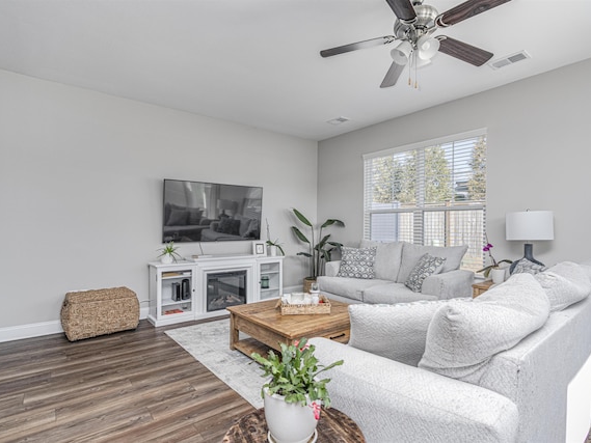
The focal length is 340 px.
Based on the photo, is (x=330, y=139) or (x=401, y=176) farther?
(x=330, y=139)

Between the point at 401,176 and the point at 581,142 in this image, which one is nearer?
the point at 581,142

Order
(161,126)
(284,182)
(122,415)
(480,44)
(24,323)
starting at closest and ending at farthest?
(122,415) → (480,44) → (24,323) → (161,126) → (284,182)

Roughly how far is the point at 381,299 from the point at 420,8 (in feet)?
8.51

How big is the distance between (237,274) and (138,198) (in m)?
1.58

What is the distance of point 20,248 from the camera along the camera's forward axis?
11.9 ft

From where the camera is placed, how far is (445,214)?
13.9 feet

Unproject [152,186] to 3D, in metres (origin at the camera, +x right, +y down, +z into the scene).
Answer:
(-1.82, -0.45, 4.43)

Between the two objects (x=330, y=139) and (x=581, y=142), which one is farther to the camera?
(x=330, y=139)

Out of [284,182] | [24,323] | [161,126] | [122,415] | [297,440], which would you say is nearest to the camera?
[297,440]

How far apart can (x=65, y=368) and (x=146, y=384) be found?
0.84 metres

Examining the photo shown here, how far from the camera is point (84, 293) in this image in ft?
12.5

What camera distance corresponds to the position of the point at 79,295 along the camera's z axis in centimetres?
373

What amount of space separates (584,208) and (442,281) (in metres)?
1.44

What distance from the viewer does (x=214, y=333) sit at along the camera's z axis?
374 cm

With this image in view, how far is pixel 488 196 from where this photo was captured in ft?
12.4

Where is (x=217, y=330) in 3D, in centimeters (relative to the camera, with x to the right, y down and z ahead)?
(-87, 122, 385)

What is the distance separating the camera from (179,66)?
3361mm

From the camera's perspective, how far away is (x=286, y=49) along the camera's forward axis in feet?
9.75

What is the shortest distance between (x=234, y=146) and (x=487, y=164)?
3400mm

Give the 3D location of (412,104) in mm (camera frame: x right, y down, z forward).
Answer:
(1475, -1472, 4251)

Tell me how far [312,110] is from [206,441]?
151 inches

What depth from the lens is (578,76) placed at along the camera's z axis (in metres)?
3.12
